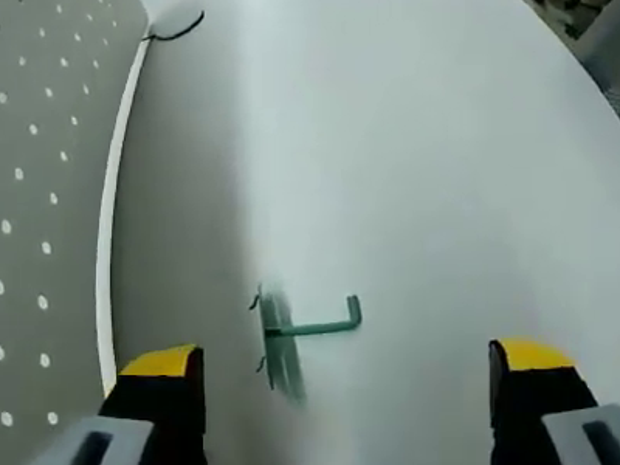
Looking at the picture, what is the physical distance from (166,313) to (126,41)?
215 mm

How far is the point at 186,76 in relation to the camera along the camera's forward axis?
211mm

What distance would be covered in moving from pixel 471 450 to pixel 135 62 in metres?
0.340

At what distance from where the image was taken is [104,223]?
170 millimetres

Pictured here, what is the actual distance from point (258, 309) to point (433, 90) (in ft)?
0.515

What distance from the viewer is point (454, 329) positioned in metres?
0.130

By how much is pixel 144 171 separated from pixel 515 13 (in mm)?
318

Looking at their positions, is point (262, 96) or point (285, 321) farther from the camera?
point (262, 96)

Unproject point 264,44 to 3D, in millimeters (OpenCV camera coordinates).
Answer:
(-37, -136, 210)

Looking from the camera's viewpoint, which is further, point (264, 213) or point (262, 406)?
point (264, 213)

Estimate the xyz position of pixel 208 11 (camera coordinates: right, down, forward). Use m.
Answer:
(-0.101, -0.199, 0.244)

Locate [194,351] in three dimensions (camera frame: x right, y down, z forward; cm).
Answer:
(-4.0, 4.1, 10.4)

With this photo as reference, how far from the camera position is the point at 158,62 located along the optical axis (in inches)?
8.86

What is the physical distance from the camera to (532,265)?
0.132 meters

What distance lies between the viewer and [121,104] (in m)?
0.202

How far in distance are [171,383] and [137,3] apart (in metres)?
0.307

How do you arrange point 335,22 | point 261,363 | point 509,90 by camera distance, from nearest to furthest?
point 261,363 < point 509,90 < point 335,22

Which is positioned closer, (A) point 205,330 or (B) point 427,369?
(B) point 427,369

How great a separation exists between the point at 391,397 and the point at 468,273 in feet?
0.215

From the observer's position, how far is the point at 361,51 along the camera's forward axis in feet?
0.635

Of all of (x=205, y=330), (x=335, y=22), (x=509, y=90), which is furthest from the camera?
(x=335, y=22)

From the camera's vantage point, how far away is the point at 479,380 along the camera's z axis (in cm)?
12.0

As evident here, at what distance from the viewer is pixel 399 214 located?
5.98 inches
